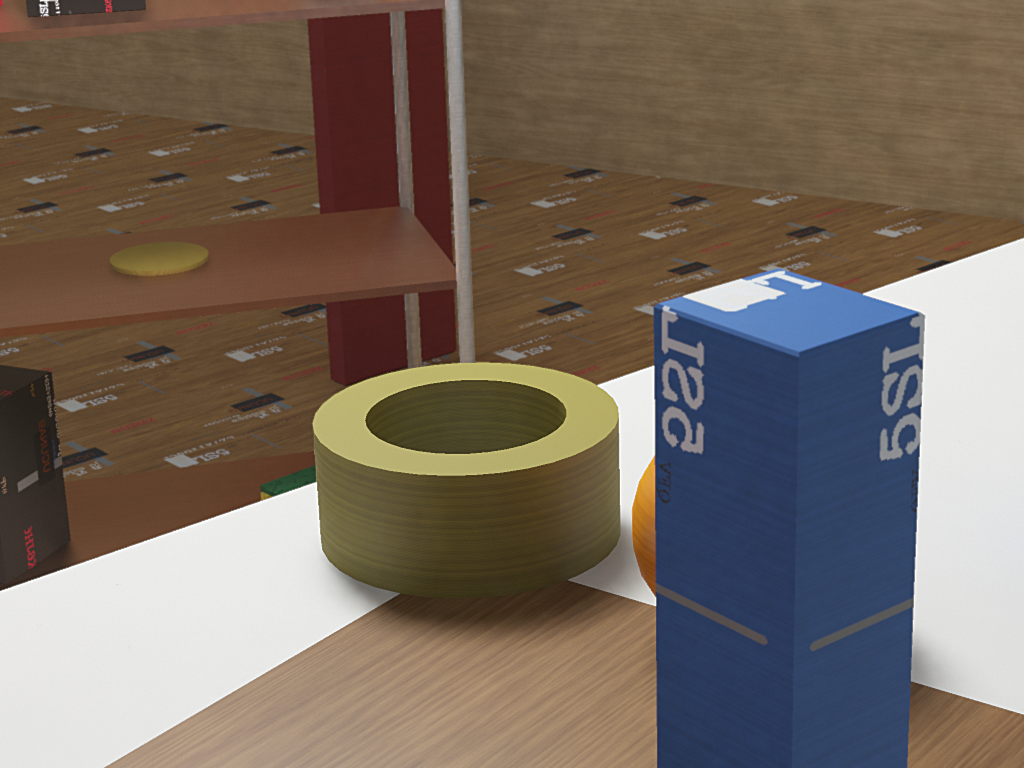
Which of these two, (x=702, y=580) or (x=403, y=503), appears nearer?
(x=702, y=580)

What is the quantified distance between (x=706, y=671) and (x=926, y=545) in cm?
31.4

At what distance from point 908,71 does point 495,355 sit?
101.7 centimetres

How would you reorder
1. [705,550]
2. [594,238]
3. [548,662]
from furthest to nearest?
[594,238]
[548,662]
[705,550]

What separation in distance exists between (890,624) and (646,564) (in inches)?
8.65

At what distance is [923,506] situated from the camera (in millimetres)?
829

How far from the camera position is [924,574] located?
0.773 metres

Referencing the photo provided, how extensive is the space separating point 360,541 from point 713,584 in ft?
0.987

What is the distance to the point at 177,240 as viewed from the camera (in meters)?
1.930

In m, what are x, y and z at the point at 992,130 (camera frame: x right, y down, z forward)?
(0.803, -0.423, 3.557)

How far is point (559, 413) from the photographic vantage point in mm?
817

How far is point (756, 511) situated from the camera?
18.63 inches

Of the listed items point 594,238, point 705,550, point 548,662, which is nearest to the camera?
point 705,550

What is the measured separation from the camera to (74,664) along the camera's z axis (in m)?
0.728

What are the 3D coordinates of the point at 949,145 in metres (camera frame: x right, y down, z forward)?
(0.740, -0.404, 3.605)

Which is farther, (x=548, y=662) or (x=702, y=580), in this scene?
(x=548, y=662)

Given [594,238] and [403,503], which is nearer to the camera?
[403,503]

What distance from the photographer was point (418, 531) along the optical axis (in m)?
0.759

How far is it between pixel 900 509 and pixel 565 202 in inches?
130.11

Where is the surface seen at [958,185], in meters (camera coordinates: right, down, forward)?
(0.759, -0.337, 3.619)

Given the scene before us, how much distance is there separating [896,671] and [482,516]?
27.4 centimetres

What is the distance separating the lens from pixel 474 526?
2.479 ft

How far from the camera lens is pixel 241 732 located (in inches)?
26.81
